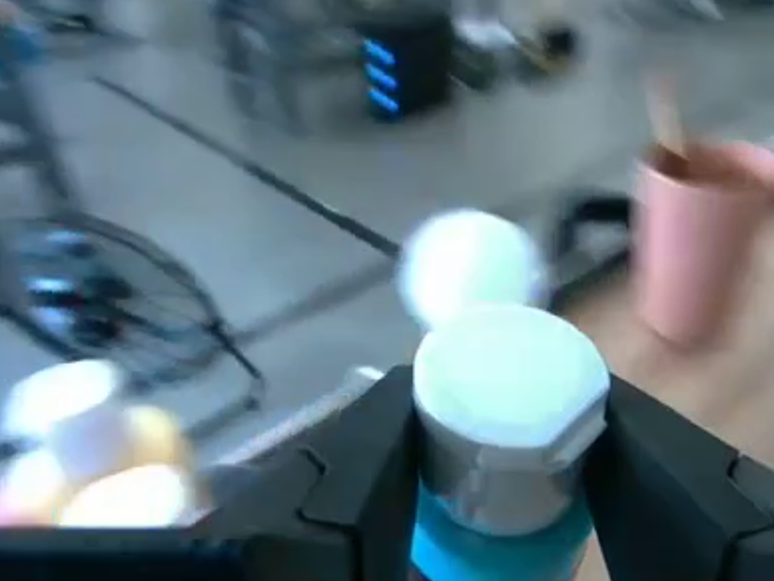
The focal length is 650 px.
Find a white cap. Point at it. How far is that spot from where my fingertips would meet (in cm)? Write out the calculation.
Where the fingertips would meet: at (499, 409), depth ≈ 11.0 cm
White cap: at (511, 382), depth ≈ 8.9 cm
Ahead = object depth - fingertip depth = 8.9 - 11.0 = -2.1 cm
Right of the fingertips ≈ 0.0 cm
Down from the fingertips ≈ -0.7 cm
Distance = √(ahead² + right² + down²) = √((-2.1)² + 0.0² + (-0.7)²) = 2.2 cm
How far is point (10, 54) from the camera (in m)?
2.579
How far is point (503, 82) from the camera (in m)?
4.131
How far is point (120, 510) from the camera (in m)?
0.144
